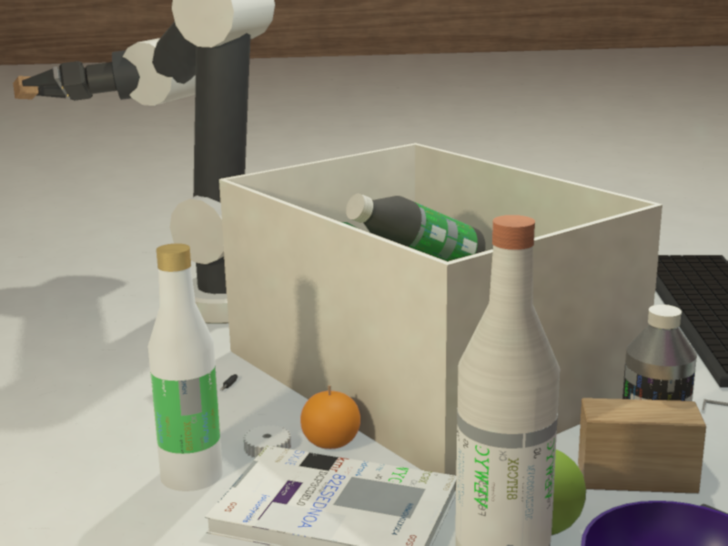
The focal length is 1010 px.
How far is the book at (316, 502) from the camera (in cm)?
91.6
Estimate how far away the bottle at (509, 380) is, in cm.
74.0
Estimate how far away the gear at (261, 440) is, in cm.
101.0
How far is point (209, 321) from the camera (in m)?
1.339
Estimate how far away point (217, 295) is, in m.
1.347
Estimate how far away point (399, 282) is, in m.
0.946
